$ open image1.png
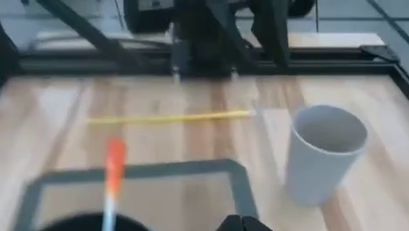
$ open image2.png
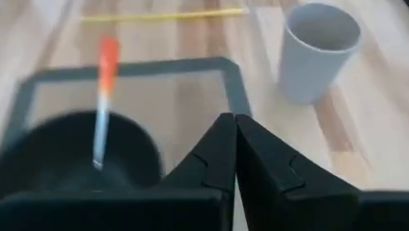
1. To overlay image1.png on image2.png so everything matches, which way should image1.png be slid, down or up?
Up.
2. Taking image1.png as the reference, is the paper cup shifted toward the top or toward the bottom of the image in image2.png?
Toward the top.
